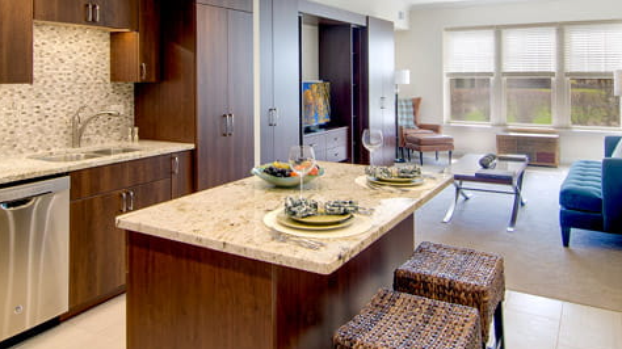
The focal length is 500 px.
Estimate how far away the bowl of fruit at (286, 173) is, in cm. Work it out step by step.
Edge pixels: (251, 170), (323, 174)
Real size ≈ 33.1 cm
Size in the image = √((323 − 251)² + (174 − 170)²) = 72 px
Depth = focal length × real size / size in the image = 500 × 33.1 / 72 = 229.9 cm
